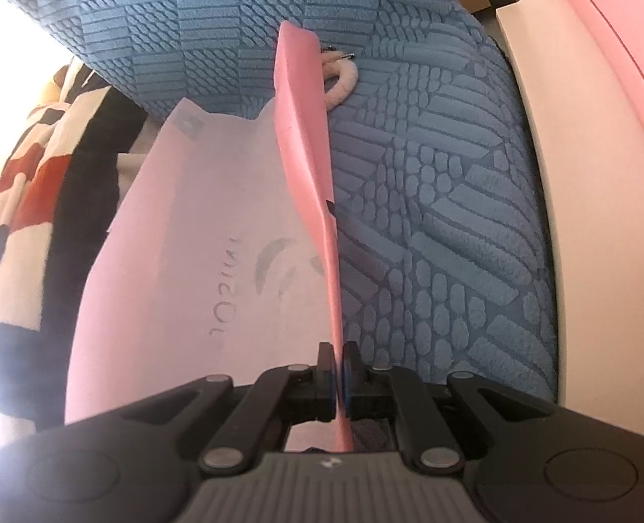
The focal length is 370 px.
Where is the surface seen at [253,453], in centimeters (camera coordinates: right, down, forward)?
(-1.3, 3.4, 6.0)

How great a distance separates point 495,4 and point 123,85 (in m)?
0.358

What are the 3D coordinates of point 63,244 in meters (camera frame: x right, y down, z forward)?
(-0.261, -0.019, 0.310)

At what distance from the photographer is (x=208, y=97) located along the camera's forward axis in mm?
340

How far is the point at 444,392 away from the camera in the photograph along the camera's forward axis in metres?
0.085

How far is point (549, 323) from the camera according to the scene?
0.136 metres

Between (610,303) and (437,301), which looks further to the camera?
(437,301)

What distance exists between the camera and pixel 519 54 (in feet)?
0.610

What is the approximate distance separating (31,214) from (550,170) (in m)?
0.452

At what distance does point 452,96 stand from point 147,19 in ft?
0.899

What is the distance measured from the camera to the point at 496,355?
134 mm

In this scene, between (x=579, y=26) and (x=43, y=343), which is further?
(x=43, y=343)

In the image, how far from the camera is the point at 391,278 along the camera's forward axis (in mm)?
177

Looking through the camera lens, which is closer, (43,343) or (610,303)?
(610,303)

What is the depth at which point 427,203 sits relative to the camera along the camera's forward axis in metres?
0.178

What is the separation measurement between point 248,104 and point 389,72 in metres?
0.161

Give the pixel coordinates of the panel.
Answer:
(307, 155)

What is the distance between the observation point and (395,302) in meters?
0.171
